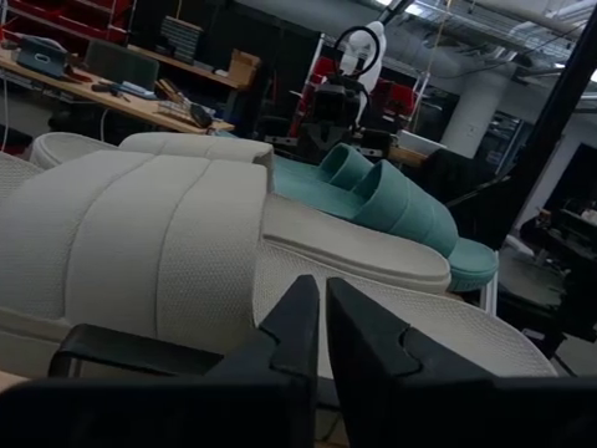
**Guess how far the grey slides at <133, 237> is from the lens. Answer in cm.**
11 cm

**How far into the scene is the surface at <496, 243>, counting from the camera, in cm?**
77 cm

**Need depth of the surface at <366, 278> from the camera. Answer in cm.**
22 cm

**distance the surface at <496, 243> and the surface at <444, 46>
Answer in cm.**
481 cm

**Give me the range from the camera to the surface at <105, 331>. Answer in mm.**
103 mm

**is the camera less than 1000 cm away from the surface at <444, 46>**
yes

